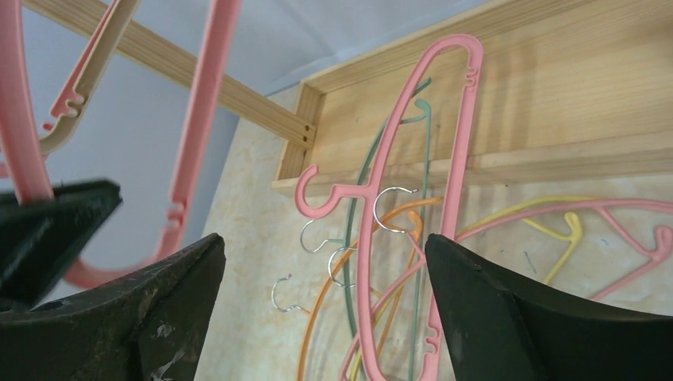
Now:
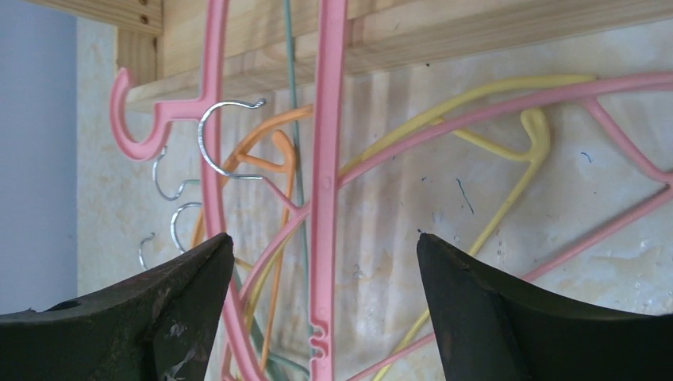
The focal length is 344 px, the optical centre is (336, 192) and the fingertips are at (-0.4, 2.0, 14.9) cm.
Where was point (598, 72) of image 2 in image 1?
[606, 197]
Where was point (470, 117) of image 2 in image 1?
[533, 211]
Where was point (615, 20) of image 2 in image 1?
[612, 172]
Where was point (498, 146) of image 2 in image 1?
[551, 230]
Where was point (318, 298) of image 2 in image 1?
[435, 309]
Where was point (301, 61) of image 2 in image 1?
[432, 174]
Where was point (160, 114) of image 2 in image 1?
[335, 192]
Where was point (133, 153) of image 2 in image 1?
[306, 214]
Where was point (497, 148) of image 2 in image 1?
[550, 231]
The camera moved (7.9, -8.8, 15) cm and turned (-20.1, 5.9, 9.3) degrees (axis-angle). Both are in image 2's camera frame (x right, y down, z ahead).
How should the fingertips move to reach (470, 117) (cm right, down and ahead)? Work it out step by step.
Same point in image 1: (533, 211)
Lens distortion: small
With the camera's turn undone = (533, 211) rotated by (20.1, -5.9, -9.3) degrees = (489, 60)
Disparity in y = 60 − 117 = -57 px
Pixels from centre = 60 − 192 = -132 px
Depth = (focal length × move down − pixels from centre × move ahead) ÷ disparity = (344 × (-8.8) − (-132) × 15) ÷ (-57) = (-3027.2 − (-1980)) ÷ (-57) = -1047.2 ÷ (-57) = 18.4 cm
Right of the camera = (x − centre x) × depth ÷ focal length = (470 − 336) × 18.4 ÷ 344 = 7.2 cm
Down from the camera = (y − centre y) × depth ÷ focal length = (117 − 192) × 18.4 ÷ 344 = -4.0 cm
From the fingertips = (right, down, depth) − fingertips = (7.2, -4.0, 18.4) − (-0.4, 2.0, 14.9) = (7.6, -6.0, 3.5) cm
Would closing now pinch that exact spot? no
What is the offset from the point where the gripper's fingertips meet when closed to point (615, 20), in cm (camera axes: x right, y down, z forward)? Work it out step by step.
Same point in image 1: (612, 172)
Lens distortion: small
With the camera's turn undone = (612, 172) rotated by (20.1, -5.9, -9.3) degrees = (567, 5)
Disparity in x = 567 − 615 = -48 px
Pixels from centre = 567 − 336 = 231 px
Depth = (focal length × move right − pixels from centre × move ahead) ÷ disparity = (344 × 7.9 − 231 × 15) ÷ (-48) = (2717.6 − 3465) ÷ (-48) = -747.4 ÷ (-48) = 15.6 cm
Right of the camera ≈ 12.9 cm
Down from the camera ≈ -7.9 cm
From the fingertips = (right, down, depth) − fingertips = (12.9, -7.9, 15.6) − (-0.4, 2.0, 14.9) = (13.3, -9.9, 0.7) cm
Would closing now pinch that exact spot? no
